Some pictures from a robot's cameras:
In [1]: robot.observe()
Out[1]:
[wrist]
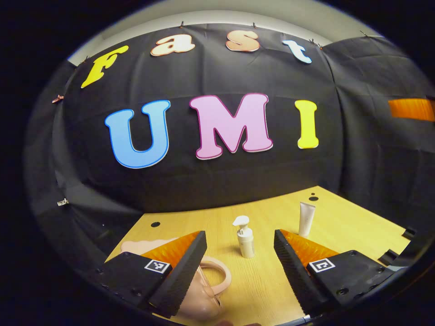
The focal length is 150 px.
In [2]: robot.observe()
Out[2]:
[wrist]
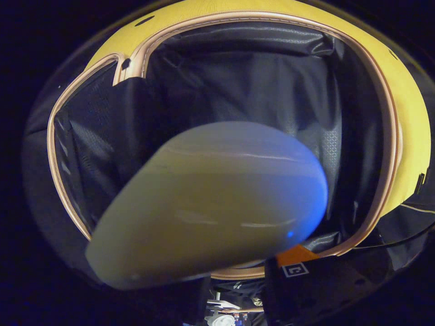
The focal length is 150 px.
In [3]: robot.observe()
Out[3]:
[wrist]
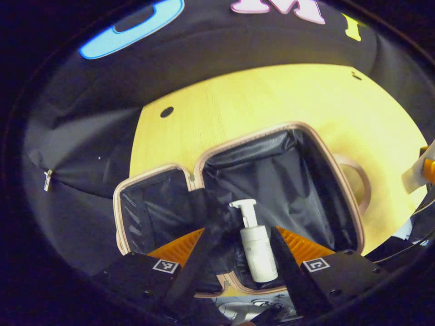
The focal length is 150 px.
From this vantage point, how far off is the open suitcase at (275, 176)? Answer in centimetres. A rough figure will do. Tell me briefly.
Approximately 25 centimeters.

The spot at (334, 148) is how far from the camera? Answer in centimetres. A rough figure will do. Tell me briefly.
Roughly 23 centimeters.

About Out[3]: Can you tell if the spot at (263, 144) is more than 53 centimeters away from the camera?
no

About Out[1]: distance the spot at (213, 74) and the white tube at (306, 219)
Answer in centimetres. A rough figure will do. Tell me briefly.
Best guess: 79 centimeters.

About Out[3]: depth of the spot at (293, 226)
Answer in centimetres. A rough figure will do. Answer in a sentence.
I'd estimate 20 centimeters.

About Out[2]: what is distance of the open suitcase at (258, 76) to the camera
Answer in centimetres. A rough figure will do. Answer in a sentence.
It's about 11 centimeters away.

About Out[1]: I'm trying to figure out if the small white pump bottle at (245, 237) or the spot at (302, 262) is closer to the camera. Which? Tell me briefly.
Going with the spot at (302, 262).

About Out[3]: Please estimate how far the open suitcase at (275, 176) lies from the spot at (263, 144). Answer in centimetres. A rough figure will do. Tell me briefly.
approx 7 centimeters

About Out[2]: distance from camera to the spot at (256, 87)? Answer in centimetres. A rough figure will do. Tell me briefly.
12 centimeters or so.

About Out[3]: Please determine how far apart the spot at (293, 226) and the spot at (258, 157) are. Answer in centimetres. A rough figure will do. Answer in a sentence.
The distance is about 16 centimeters.

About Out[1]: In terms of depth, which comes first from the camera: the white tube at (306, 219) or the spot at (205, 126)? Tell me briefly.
The white tube at (306, 219), I think.

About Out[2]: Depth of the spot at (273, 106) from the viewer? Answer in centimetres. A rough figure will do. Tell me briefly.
Looks like 12 centimeters.

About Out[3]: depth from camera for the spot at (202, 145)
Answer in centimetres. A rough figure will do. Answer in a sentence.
The camera is 35 centimeters from the spot at (202, 145).

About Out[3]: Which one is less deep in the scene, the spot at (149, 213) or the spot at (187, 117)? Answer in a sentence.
The spot at (149, 213) is closest.

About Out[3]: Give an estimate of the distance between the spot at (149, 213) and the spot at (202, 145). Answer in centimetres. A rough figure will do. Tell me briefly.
21 centimeters or so.

